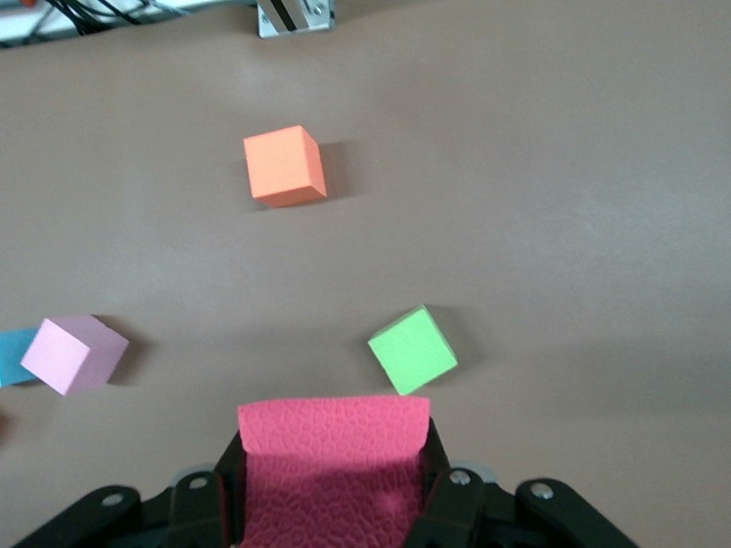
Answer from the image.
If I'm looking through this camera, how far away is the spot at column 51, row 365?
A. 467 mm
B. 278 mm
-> A
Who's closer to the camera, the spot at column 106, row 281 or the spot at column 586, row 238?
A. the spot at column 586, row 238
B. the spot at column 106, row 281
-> A
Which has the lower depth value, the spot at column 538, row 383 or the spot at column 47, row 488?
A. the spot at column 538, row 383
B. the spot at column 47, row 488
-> A
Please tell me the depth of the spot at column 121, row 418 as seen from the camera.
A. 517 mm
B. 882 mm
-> A
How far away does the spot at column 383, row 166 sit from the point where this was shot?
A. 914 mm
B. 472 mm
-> B
